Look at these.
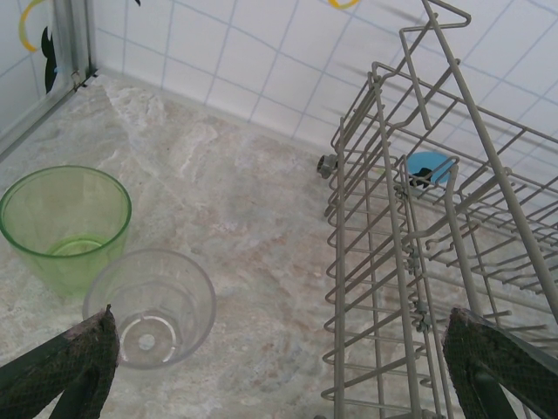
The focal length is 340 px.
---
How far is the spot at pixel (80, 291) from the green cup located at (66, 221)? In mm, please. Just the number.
69
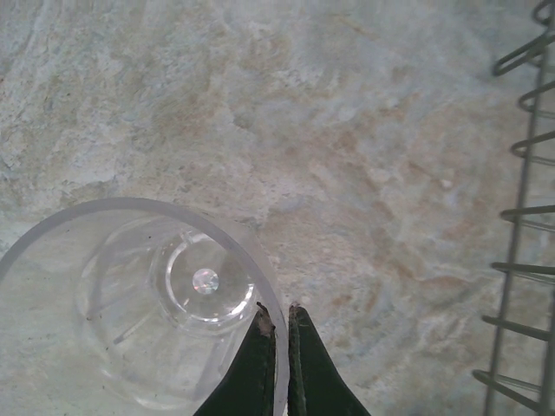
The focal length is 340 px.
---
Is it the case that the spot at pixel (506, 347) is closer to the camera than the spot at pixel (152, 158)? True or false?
false
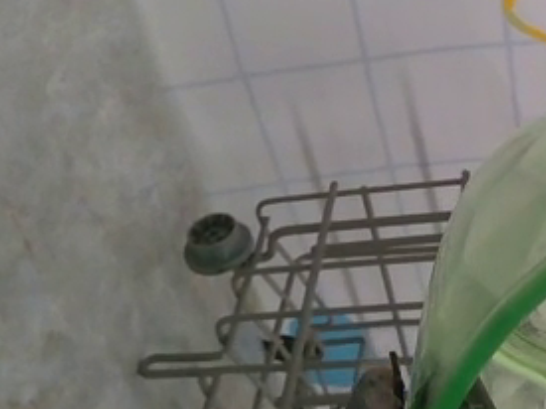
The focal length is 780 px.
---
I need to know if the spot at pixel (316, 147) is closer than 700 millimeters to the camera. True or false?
true
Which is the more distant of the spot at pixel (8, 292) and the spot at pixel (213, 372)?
spot at pixel (213, 372)
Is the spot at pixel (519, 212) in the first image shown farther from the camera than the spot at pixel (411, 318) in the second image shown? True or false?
false
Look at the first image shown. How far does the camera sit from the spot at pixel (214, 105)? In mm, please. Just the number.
540
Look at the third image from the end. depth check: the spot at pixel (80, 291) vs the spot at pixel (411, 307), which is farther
spot at pixel (411, 307)
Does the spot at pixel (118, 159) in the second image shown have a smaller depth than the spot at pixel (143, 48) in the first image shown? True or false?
true
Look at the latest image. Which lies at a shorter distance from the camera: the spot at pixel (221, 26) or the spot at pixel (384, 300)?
spot at pixel (221, 26)
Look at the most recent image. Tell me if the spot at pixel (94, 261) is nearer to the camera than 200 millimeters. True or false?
false
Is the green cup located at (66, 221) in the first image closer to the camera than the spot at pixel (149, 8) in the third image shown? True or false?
true
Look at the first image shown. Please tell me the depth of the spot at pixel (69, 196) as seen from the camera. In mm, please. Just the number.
282
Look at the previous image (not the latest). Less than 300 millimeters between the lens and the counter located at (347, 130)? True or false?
true
